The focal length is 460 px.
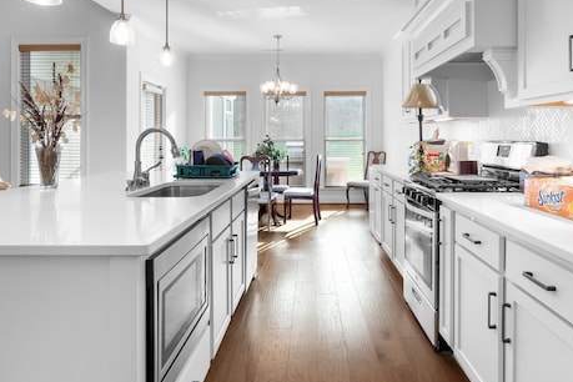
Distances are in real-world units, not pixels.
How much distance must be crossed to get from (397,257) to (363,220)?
9.85 feet

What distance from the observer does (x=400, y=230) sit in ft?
12.3

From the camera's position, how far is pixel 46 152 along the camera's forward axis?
266 centimetres

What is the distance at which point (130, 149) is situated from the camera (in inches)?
239

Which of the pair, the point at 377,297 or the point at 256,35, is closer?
the point at 377,297

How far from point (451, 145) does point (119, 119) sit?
4.09 m

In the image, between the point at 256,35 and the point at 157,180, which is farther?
the point at 256,35

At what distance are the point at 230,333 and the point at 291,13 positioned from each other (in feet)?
13.7

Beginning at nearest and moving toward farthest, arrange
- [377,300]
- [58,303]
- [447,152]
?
[58,303], [377,300], [447,152]

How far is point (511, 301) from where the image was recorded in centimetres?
164

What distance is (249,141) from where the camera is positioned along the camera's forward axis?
854cm

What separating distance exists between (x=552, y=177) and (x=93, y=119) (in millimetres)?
5457

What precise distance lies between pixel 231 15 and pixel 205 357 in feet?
15.3

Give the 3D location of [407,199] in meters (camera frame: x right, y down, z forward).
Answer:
(0.81, 0.05, 3.08)

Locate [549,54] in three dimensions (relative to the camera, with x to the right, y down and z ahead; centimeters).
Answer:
(114, -59, 195)

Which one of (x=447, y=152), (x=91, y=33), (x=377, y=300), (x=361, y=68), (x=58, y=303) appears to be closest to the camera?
(x=58, y=303)

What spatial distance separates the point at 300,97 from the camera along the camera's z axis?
8506 millimetres

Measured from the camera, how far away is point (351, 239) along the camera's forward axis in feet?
18.1

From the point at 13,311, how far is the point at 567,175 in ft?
7.28

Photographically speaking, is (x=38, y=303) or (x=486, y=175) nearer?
(x=38, y=303)

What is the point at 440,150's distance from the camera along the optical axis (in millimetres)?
4186

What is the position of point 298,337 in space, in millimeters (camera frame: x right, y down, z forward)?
(76, 864, 2794)

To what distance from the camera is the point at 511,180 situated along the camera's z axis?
2.91 metres
